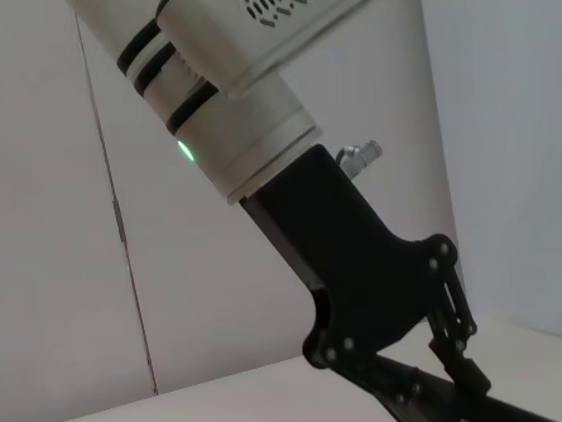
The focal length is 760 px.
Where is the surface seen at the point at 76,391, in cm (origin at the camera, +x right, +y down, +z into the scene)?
(-19.4, 17.1, 72.7)

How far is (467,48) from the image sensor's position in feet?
2.44

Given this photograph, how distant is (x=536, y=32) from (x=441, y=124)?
173 mm

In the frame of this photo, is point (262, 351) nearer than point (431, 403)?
No

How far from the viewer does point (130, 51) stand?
0.31m

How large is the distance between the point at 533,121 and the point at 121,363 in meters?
0.44

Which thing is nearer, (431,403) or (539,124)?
(431,403)

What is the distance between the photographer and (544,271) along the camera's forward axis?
27.98 inches

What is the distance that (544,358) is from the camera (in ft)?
2.19

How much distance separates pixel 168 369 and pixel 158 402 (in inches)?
2.05

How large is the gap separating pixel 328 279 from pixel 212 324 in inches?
18.19

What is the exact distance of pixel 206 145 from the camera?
317 millimetres

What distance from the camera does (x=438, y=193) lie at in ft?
2.74

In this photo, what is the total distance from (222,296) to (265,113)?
1.553 feet

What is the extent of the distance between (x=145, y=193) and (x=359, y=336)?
0.44m

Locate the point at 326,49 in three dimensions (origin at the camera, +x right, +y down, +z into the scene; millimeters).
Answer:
(46, -161, 777)

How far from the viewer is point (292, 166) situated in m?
0.31

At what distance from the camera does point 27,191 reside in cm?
69.7

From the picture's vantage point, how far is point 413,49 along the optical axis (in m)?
0.81

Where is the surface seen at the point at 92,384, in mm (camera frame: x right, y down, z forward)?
(-180, 166, 731)
